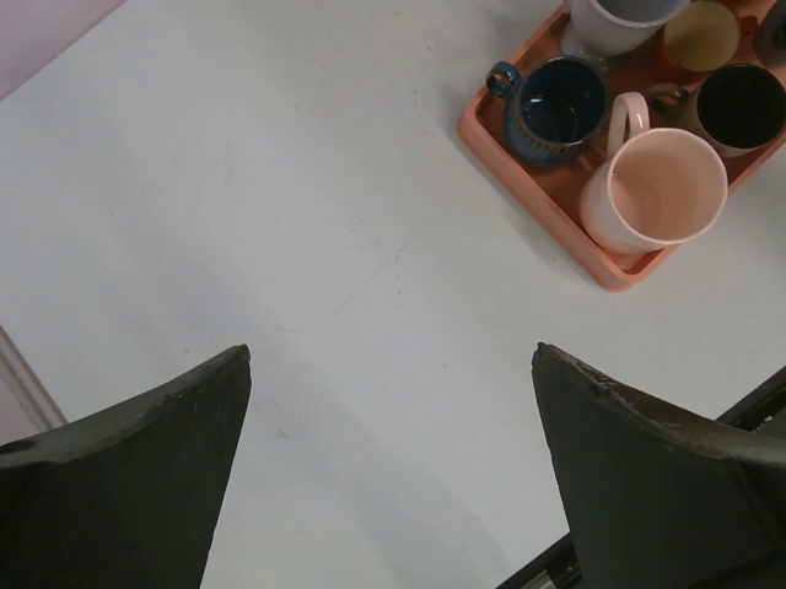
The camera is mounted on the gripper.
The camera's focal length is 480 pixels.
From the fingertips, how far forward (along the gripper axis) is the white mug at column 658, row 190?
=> Approximately 0.259 m
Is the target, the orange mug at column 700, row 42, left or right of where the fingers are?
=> Right
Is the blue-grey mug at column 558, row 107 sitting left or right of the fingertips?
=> Right
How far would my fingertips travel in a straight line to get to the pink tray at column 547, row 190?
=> Approximately 0.352 m
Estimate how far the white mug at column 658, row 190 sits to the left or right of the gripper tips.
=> Right 0.234 m
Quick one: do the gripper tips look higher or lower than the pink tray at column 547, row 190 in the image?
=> Lower
